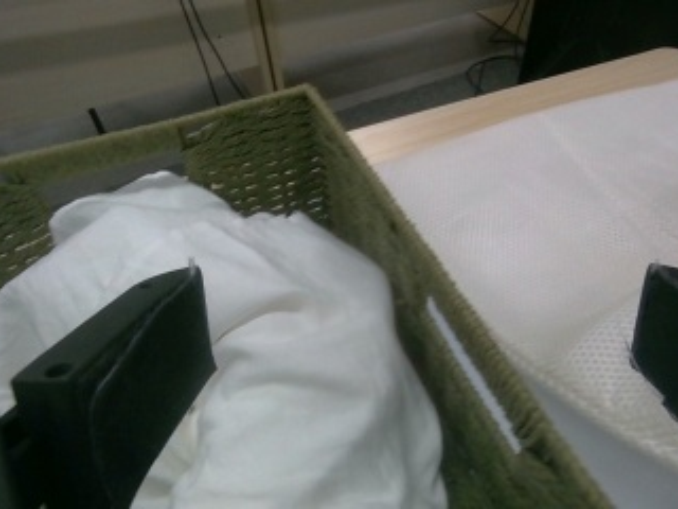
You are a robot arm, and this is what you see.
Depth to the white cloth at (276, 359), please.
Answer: 19.9 cm.
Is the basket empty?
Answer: No, there is white cloth inside it.
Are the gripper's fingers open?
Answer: Yes, they are apart.
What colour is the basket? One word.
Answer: Green
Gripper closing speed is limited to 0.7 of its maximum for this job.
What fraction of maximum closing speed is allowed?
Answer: 0.7 of maximum
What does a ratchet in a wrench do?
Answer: It lets the wrench turn a fastener in one direction while swinging freely back in the other.
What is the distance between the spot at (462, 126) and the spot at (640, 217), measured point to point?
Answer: 20.1 cm.
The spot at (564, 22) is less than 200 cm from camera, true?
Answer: Yes.
